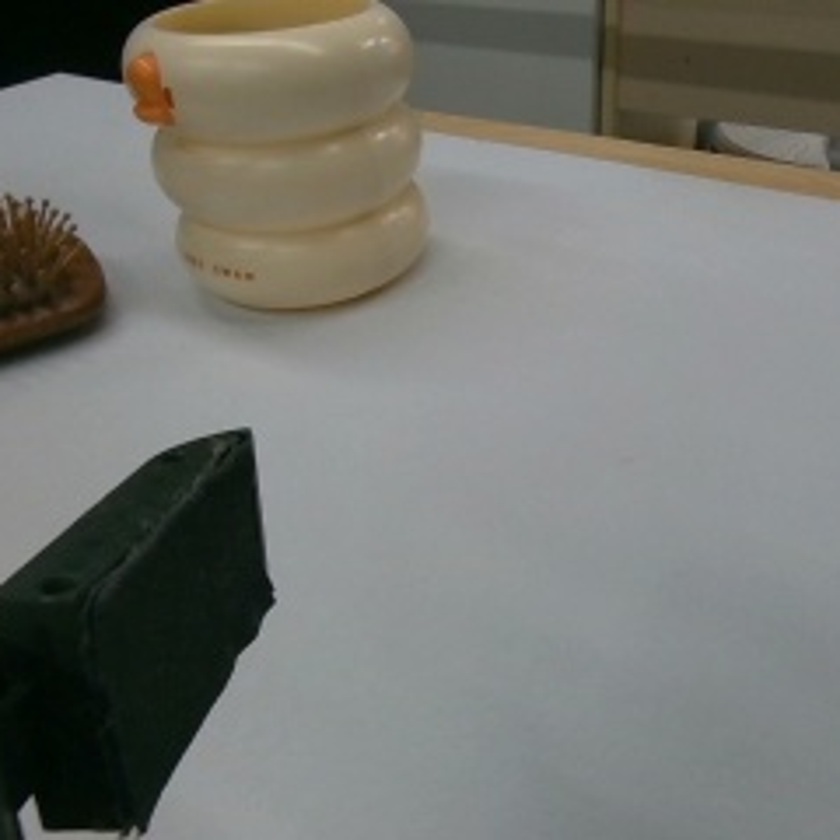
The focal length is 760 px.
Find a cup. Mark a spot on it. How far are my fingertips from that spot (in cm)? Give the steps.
Where the fingertips would meet: at (565, 463), depth ≈ 11.2 cm
Cup: at (267, 78), depth ≈ 24.0 cm
Forward = object depth - fingertip depth = 24.0 - 11.2 = 12.8 cm
Right of the fingertips ≈ -8.4 cm
Down from the fingertips ≈ -11.5 cm
Total distance = √(forward² + right² + down²) = √(12.8² + (-8.4)² + (-11.5)²) = 19.1 cm
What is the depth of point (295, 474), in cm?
22.4
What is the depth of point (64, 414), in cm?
25.0
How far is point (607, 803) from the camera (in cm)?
14.6
